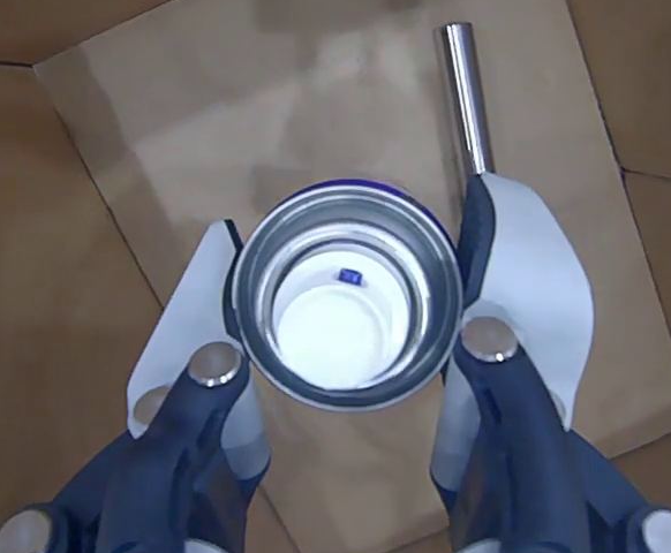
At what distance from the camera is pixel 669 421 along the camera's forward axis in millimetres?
302

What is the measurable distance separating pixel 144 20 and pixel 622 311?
276 mm

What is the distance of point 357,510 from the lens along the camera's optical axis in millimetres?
316

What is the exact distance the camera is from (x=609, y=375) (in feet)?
0.96

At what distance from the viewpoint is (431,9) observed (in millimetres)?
240

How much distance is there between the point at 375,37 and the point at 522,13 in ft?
0.23

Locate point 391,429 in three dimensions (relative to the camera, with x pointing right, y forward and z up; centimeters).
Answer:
(2.6, 30.1, -8.3)

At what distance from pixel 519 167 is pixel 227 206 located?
5.59 inches

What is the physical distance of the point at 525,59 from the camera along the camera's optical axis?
0.809ft

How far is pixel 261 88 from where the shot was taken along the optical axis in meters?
0.25

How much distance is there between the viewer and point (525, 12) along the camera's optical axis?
24.0cm

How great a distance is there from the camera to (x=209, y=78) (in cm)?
24.9

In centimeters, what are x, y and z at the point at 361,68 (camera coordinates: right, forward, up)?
(0.9, 24.8, 9.3)

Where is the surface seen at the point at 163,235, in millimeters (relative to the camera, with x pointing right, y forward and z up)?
(-86, 271, 16)

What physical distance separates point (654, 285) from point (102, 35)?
298 mm

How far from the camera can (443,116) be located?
0.835 ft
